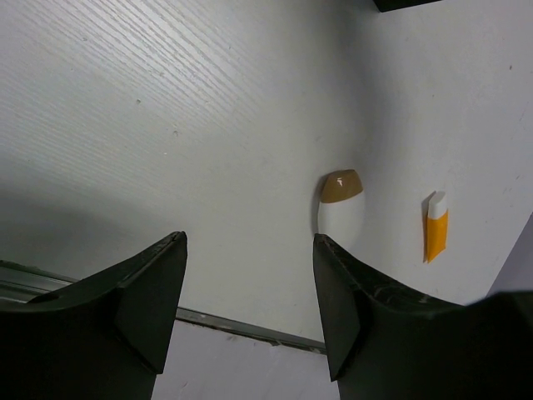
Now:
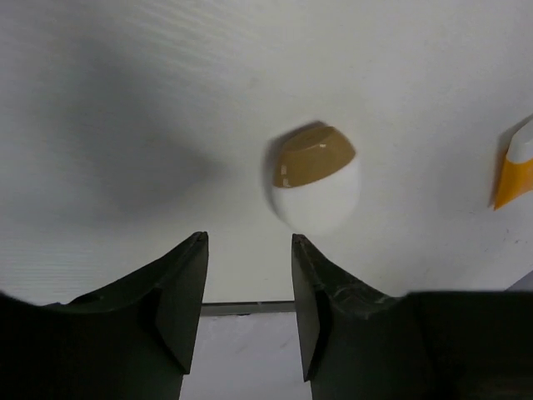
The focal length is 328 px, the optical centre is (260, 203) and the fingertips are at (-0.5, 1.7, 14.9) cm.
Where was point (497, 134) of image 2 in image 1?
[420, 202]
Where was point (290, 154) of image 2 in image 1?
[334, 180]
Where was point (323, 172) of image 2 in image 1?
[350, 193]
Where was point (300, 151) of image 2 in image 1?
[339, 178]
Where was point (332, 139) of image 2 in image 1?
[354, 174]
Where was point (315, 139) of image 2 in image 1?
[346, 172]
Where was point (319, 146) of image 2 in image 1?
[349, 176]
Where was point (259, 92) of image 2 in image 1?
[319, 145]
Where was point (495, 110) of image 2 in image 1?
[417, 184]
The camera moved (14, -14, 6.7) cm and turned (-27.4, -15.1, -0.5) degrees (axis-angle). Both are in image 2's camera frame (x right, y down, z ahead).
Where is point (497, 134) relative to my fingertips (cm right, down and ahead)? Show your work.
Same point in image 1: (420, 202)
Lens distortion: small
With the camera's turn undone = (420, 202) rotated by (27.4, 15.1, 0.5) degrees = (584, 14)
Shift in y = 14 − 134 = -120 px
Pixels from centre = 14 − 203 = -189 px
Depth = (focal length × move down − pixels from centre × move ahead) ÷ shift = (328 × (-14) − (-189) × 6.7) ÷ (-120) = (-4592 − (-1266.3)) ÷ (-120) = -3325.7 ÷ (-120) = 27.7 cm
Right of the camera ≈ 20.4 cm
Down from the camera ≈ -5.9 cm
Offset = (right, down, depth) − fingertips = (20.4, -5.9, 27.7) − (-0.5, 1.7, 14.9) = (20.9, -7.6, 12.8) cm
Between the fingers? no
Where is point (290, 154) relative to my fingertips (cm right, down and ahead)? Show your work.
Same point in image 1: (334, 180)
Lens distortion: small
With the camera's turn undone = (334, 180) rotated by (27.4, 15.1, 0.5) degrees = (460, -11)
Shift in x = 460 − 290 = 170 px
Pixels from centre = 460 − 260 = 200 px
Depth = (focal length × move right − pixels from centre × move ahead) ÷ shift = (328 × 14 − 200 × 6.7) ÷ 170 = (4592 − 1340) ÷ 170 = 3252 ÷ 170 = 19.1 cm
Right of the camera = (x − centre x) × depth ÷ focal length = (290 − 260) × 19.1 ÷ 328 = 1.7 cm
Down from the camera = (y − centre y) × depth ÷ focal length = (154 − 203) × 19.1 ÷ 328 = -2.9 cm
Offset = (right, down, depth) − fingertips = (1.7, -2.9, 19.1) − (-0.5, 1.7, 14.9) = (2.2, -4.6, 4.2) cm
Between the fingers? no
